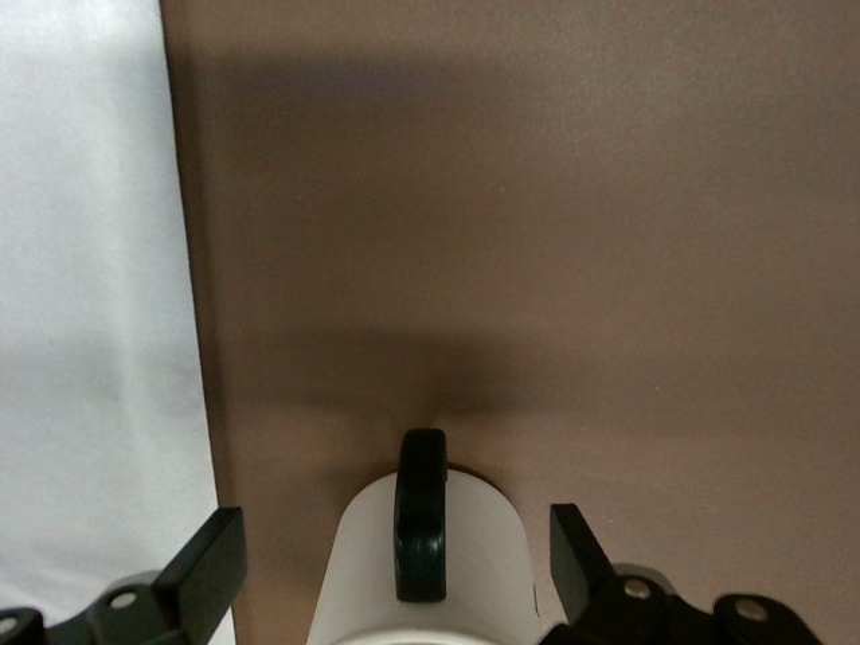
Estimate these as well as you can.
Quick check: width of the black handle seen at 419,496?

Width-wise, the black handle seen at 419,496 comes in at 1.6 cm.

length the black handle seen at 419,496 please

In real life, the black handle seen at 419,496 is about 5.9 cm long.

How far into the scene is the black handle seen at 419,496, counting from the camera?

Along the camera's viewing axis, the black handle seen at 419,496 is 17.3 cm out.

